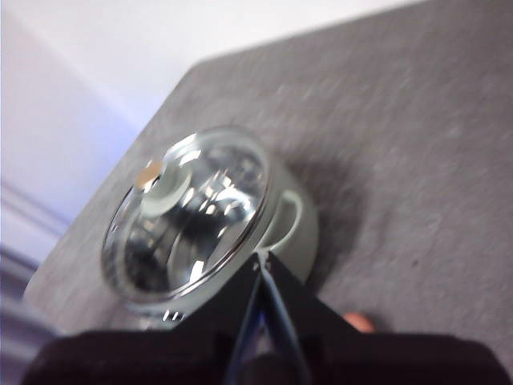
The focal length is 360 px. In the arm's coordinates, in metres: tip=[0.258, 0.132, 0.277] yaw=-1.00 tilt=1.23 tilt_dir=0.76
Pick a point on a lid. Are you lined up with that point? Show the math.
Lid: pixel (189, 208)
Going straight down, the gripper lands: below the picture
Error right in the picture ≈ -0.204 m
Error up in the picture ≈ 0.265 m
Picture right, in the arm's axes = (cos(yaw), sin(yaw)) = (cos(-1.00), sin(-1.00)) = (0.540, -0.841)
Picture up, in the arm's axes = (-sin(yaw), cos(yaw)) = (0.841, 0.540)
Move = error right × picture right + error up × picture up = -0.204 × (0.540, -0.841) + 0.265 × (0.841, 0.540) = (0.113, 0.315) m
Target = tip + move = (0.258, 0.132) + (0.113, 0.315) = (0.371, 0.447) m
Length of the move = √(0.113² + 0.315²) = 0.335 m
Lined up (within 0.02 m)? 0.335 ≥ 0.02, so no
